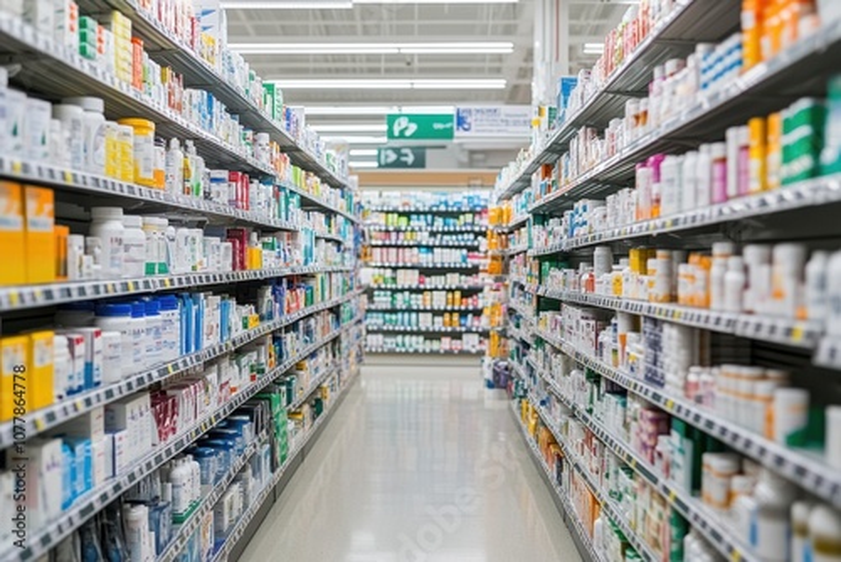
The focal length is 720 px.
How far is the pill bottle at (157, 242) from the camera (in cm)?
320.3
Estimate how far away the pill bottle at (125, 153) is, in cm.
288.3
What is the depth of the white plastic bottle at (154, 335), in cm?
313.5
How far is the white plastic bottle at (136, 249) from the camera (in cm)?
296.3
